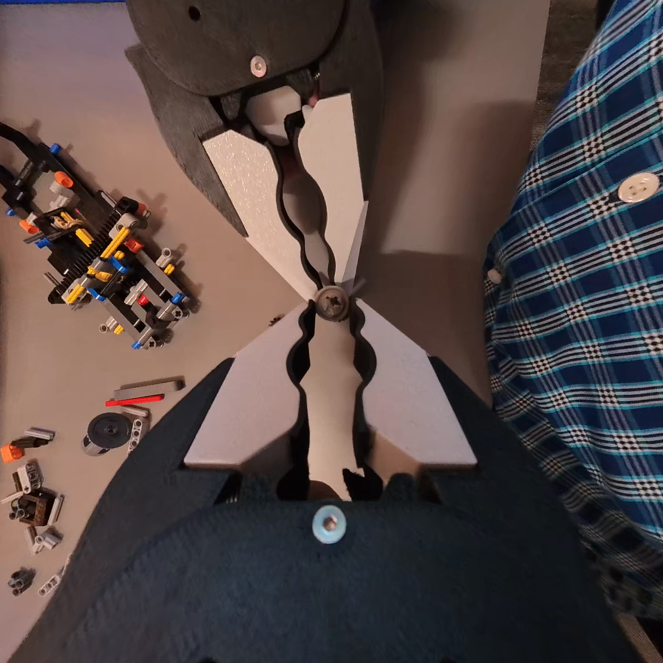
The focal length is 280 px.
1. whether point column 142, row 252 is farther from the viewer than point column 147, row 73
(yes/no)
Yes
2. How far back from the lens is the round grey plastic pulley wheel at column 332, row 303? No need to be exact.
Approximately 15 centimetres
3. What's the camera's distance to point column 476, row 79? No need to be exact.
Approximately 19 centimetres
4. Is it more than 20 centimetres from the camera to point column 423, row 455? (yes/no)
No
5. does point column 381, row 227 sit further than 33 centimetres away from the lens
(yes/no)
No
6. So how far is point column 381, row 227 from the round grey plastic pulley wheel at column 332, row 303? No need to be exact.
Approximately 9 centimetres
